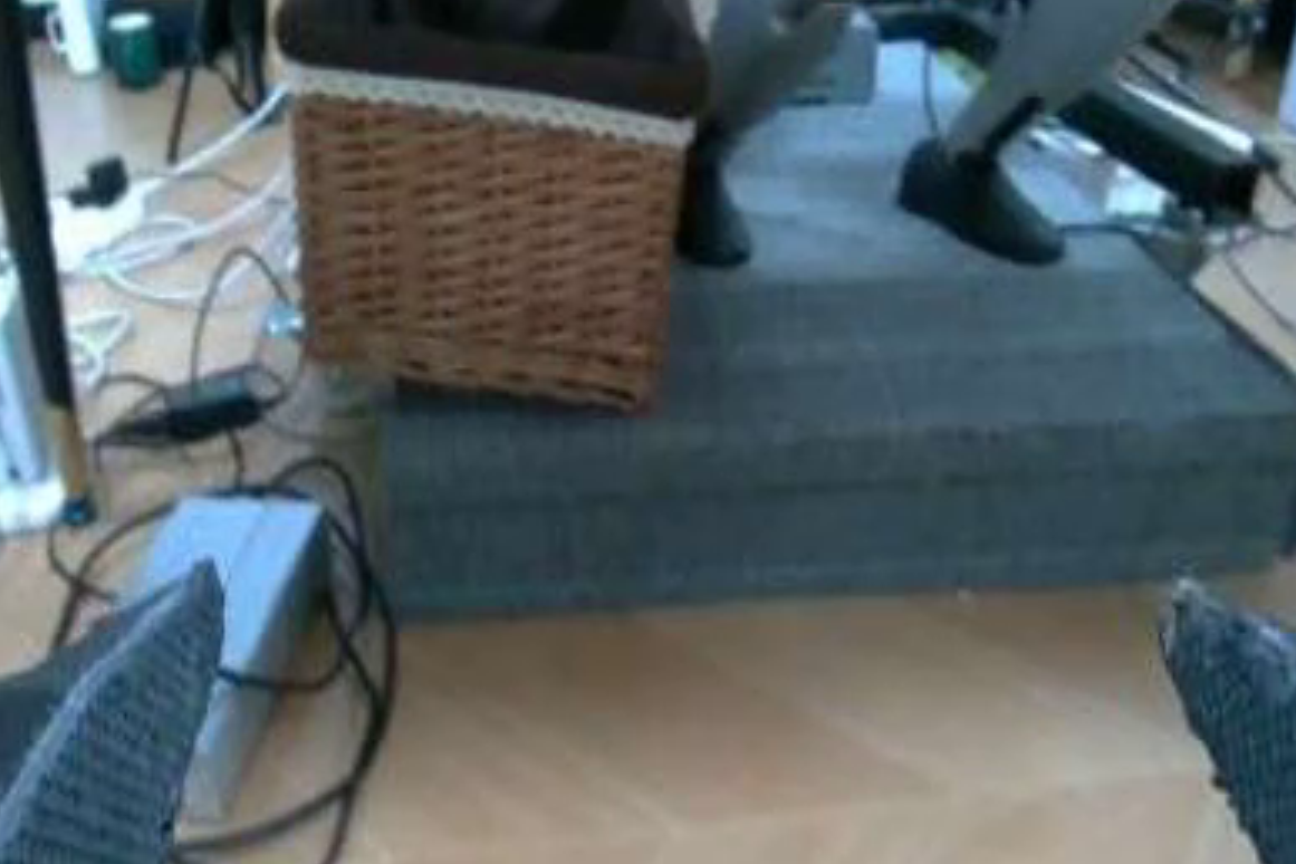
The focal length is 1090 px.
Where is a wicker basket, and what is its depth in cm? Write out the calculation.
Location: (483, 226)
Edge pixels: (298, 216), (667, 262)
Size in the image = sqrt((667 - 298)^2 + (262 - 216)^2) = 372 px
Real size ≈ 28.8 cm
Depth = focal length * real size / size in the image = 1090 * 28.8 / 372 = 84.4 cm
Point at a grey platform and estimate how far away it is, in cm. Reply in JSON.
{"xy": [892, 410], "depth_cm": 90.8}
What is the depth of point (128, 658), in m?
0.103
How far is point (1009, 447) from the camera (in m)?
0.889
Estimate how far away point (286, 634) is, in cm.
86.7
